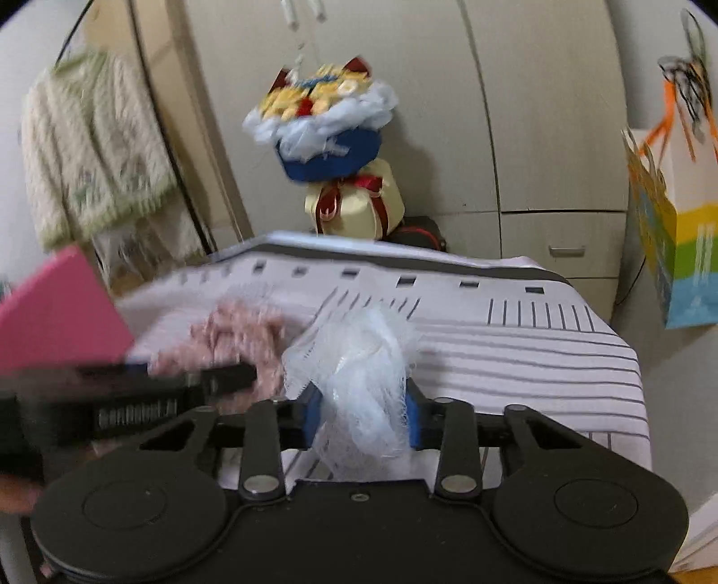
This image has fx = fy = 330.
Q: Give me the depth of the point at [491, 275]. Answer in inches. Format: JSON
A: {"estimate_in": 10.5}
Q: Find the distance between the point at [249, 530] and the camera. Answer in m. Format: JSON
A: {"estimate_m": 0.045}
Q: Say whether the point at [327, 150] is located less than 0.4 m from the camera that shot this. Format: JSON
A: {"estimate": false}
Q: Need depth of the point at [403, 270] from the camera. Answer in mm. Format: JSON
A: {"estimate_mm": 295}
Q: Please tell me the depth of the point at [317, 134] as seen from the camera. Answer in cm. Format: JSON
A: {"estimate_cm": 48.3}
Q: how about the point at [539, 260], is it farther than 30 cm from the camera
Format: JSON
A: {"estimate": true}
